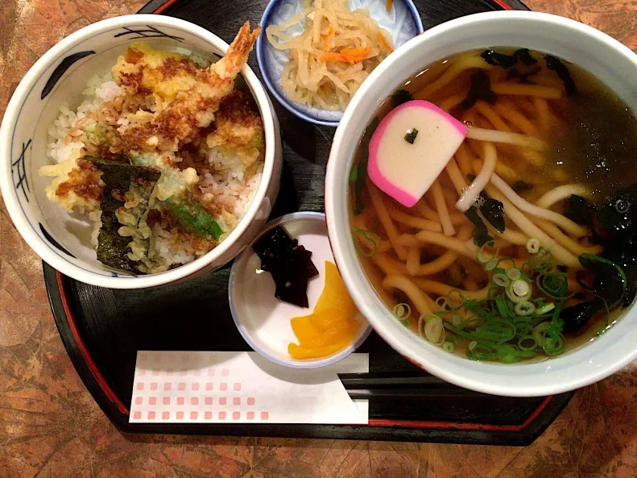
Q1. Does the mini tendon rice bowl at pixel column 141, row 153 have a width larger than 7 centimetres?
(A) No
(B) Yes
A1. (B)

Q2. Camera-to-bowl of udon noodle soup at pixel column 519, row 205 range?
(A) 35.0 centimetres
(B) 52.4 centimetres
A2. (A)

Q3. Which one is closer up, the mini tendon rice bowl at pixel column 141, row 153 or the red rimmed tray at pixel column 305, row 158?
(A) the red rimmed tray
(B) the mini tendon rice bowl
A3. (B)

